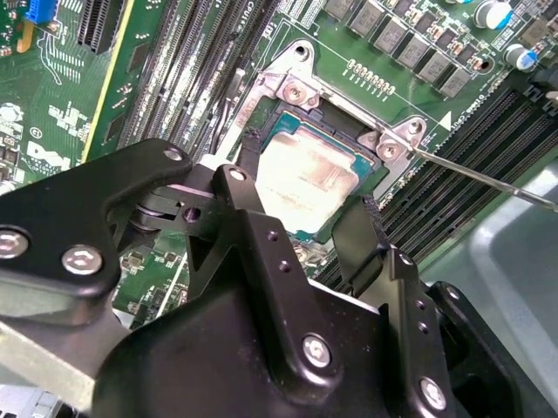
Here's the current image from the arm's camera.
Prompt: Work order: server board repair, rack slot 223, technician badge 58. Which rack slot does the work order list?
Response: The work order lists rack slot 223.

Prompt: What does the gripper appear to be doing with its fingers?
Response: Its black fingers are positioned around the processor at the socket, though it isn't clear whether they are gripping it.

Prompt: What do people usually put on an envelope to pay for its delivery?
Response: A postage stamp

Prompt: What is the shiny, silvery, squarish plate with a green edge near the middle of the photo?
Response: It is a computer processor with a metal lid.

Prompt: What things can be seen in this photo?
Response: A green circuit board with a processor in a socket, rows of memory slots, a thin metal lever, some capacitors and a black gripper are in view.

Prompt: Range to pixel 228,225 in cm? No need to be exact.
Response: 9 centimeters

